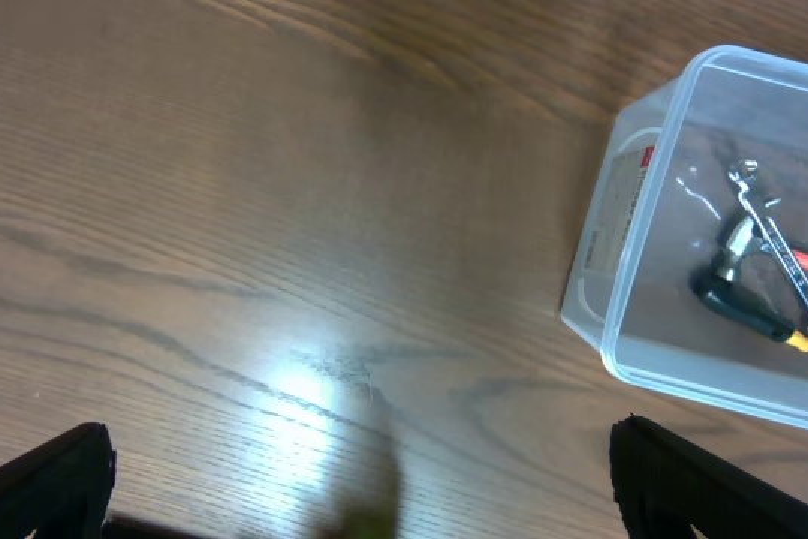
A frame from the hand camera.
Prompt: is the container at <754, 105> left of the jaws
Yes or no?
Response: No

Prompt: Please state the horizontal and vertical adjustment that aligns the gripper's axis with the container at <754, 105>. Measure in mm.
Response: Right 236 mm, up 33 mm.

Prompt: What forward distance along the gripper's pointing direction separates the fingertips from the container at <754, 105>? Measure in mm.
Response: Approx. 245 mm.

